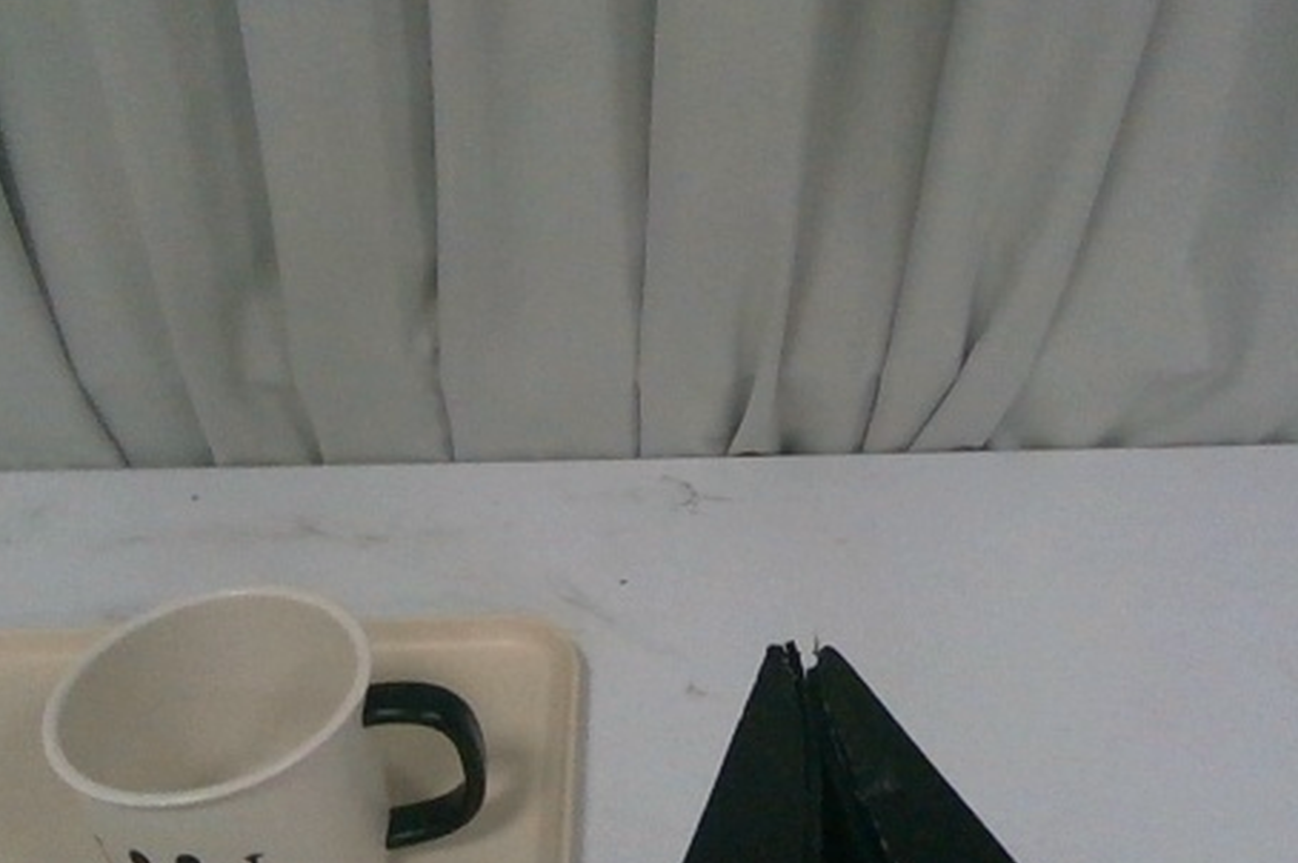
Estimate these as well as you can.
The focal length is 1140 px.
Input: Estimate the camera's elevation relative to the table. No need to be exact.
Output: 34 centimetres
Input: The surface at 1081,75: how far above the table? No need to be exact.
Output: 22 centimetres
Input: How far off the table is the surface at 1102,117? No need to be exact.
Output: 20 centimetres
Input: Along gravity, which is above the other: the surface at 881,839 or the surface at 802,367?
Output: the surface at 881,839
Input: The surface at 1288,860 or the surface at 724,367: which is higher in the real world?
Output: the surface at 724,367
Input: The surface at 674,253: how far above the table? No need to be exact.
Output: 13 centimetres
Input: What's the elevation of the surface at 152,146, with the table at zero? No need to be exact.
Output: 19 centimetres
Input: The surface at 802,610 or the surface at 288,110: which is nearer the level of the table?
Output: the surface at 802,610
